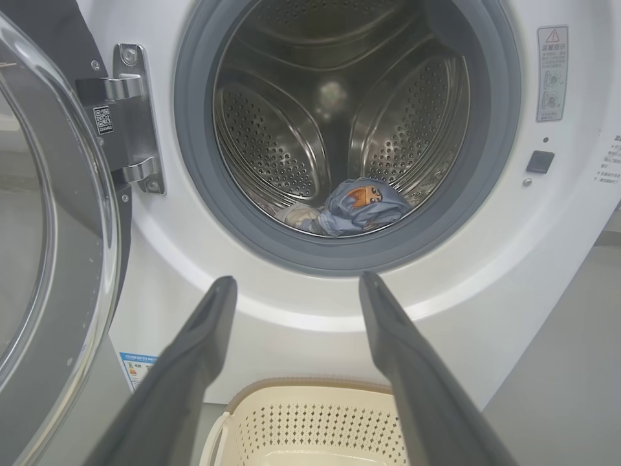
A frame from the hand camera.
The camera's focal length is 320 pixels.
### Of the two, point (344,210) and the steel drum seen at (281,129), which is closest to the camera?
Point (344,210) is the nearer one.

